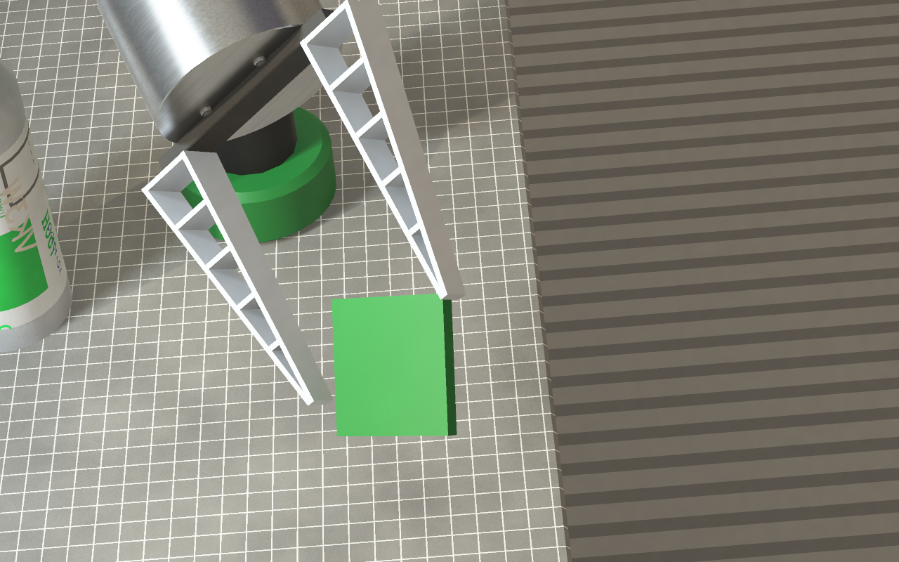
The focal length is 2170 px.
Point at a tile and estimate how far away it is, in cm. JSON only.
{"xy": [394, 366], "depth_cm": 83.4}
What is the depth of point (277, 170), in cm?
111.2
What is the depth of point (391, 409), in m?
0.835
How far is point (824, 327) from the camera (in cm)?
217.9
